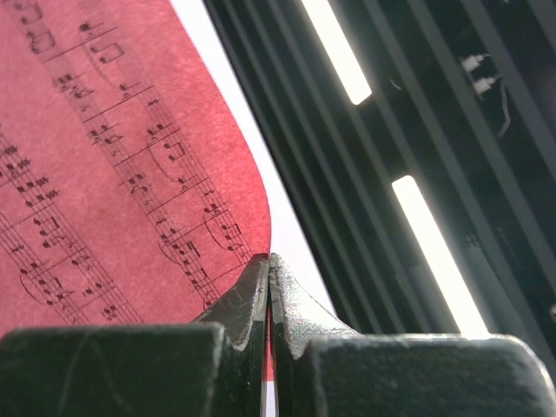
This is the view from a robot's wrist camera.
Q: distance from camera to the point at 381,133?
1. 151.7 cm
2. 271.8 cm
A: 1
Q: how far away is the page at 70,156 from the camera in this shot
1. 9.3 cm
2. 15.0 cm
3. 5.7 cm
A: 2
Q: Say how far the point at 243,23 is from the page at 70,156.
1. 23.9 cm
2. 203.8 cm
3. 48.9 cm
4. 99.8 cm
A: 2
